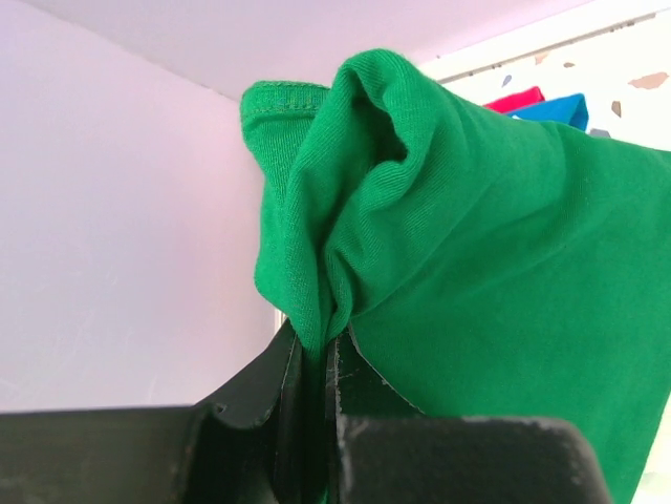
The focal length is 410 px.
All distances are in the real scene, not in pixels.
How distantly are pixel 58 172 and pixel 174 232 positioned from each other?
0.350ft

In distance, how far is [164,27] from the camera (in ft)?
1.077

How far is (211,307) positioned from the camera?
423 mm

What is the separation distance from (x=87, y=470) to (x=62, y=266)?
350 millimetres

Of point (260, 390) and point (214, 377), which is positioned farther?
point (214, 377)

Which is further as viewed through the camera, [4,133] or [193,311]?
[193,311]

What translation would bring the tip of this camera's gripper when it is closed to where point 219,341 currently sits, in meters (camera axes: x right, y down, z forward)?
(-0.121, 0.066, 0.281)

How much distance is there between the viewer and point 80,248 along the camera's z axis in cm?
32.7

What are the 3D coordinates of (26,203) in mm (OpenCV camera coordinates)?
(-234, -39, 300)

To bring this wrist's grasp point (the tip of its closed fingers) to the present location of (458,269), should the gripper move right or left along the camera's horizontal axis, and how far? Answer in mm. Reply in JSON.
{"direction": "right", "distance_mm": 48}

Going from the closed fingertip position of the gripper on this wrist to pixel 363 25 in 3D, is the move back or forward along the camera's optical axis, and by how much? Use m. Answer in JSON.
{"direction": "forward", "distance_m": 0.163}

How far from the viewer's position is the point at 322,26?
1.029 ft

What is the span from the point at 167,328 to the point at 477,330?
0.324 metres

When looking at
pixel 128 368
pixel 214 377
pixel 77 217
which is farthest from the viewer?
pixel 214 377

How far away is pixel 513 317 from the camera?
14.7cm

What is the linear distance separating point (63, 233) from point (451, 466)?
36.8 centimetres

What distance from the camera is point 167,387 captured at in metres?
0.382

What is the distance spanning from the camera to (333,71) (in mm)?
384

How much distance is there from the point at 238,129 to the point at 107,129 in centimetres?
14.4

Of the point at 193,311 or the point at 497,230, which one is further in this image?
the point at 193,311

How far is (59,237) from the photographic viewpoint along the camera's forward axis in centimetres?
31.6

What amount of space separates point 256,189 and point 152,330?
0.634ft

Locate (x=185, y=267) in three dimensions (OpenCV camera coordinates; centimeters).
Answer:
(-15.5, 1.2, 40.1)

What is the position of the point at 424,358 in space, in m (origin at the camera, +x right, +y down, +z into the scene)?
(0.028, 0.035, 0.139)

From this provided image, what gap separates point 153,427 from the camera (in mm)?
32

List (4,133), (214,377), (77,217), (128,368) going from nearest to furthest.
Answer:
(4,133), (77,217), (128,368), (214,377)

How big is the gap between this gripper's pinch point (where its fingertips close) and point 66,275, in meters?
0.271
